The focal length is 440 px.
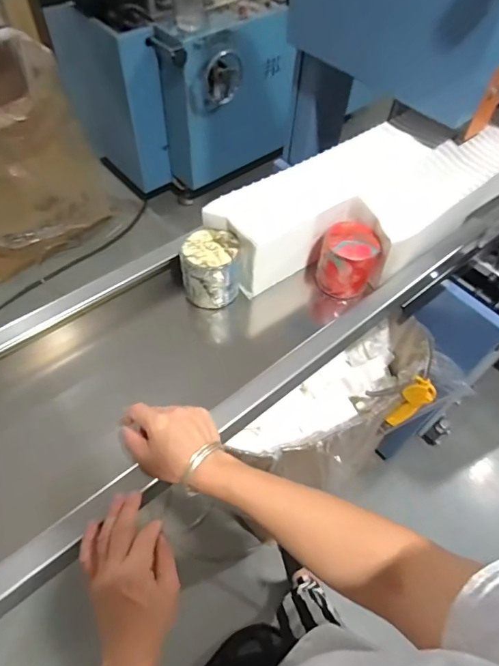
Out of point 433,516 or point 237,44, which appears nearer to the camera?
point 433,516

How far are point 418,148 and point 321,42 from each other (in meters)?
0.286

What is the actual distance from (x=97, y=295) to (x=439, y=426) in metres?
1.207

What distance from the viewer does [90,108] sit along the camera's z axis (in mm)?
1928

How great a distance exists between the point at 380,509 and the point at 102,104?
75.43 inches

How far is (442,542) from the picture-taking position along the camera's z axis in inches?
57.05

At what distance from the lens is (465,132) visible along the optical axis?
0.781 meters

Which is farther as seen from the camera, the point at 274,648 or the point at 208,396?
the point at 208,396

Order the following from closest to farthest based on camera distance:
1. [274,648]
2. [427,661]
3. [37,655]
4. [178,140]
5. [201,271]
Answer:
[427,661], [274,648], [201,271], [37,655], [178,140]

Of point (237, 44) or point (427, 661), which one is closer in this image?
point (427, 661)

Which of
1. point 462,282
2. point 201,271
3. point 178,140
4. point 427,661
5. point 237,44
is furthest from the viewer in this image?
point 178,140

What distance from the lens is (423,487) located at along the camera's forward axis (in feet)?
4.824

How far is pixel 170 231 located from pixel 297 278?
1.212 m

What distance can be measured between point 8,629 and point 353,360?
1.095 meters

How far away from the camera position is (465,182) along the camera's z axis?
0.729 m

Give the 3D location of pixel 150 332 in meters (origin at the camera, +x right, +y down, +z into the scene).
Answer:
(-0.235, 0.000, 1.041)

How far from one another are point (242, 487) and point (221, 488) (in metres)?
0.023

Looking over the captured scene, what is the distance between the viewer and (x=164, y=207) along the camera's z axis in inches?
87.85

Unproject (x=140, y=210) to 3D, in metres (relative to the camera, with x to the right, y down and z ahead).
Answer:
(-0.517, -0.579, 2.076)

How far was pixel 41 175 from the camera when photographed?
1.559 metres

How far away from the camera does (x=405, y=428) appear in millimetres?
1477

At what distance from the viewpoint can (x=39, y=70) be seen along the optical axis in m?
1.620

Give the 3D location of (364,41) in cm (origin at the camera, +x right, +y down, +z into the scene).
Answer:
(20.3, -51.6, 77.8)
